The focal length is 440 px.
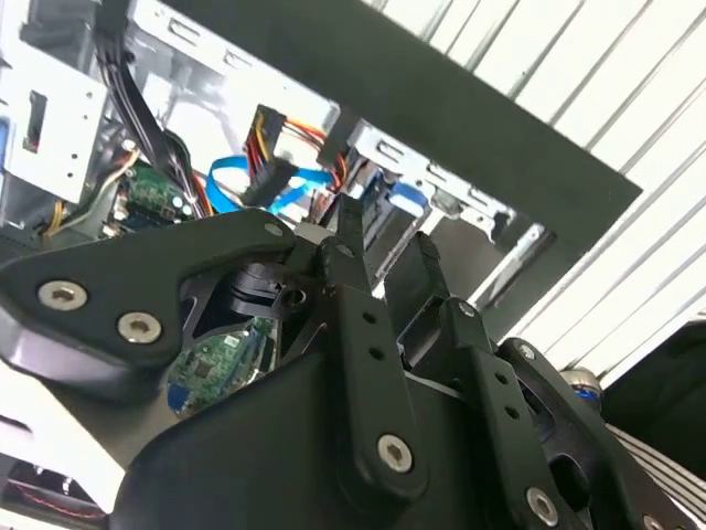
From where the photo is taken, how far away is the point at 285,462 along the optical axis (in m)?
0.065

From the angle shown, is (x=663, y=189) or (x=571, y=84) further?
(x=663, y=189)

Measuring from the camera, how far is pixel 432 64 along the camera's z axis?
6.47 inches

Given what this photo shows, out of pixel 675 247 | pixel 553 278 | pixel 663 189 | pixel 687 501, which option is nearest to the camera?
pixel 553 278

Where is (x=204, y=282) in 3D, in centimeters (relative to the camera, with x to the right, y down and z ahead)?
(-3.1, 0.4, 9.2)

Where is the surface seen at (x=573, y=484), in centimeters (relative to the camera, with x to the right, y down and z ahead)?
(4.9, 5.0, 9.6)

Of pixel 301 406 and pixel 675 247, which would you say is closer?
pixel 301 406

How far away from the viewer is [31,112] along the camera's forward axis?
18.6cm

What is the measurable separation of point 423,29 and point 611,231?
0.794 ft

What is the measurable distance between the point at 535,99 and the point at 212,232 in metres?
0.320

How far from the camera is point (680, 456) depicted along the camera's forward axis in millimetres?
651

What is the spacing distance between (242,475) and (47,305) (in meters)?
0.038

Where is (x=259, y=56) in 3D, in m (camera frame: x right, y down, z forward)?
(-0.035, -0.078, 0.166)

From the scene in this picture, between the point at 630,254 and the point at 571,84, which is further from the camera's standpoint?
the point at 630,254

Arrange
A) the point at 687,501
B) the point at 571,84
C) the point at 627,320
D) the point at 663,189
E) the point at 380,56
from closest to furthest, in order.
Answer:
the point at 380,56, the point at 571,84, the point at 663,189, the point at 627,320, the point at 687,501

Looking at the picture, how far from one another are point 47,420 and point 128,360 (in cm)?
1.7

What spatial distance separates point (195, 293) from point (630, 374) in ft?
2.574

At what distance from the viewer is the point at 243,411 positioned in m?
0.069

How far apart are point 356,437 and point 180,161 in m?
0.267

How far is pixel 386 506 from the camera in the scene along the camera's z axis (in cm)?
6.1

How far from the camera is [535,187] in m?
0.188

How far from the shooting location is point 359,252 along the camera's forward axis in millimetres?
125

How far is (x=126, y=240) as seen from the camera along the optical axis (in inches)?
3.30
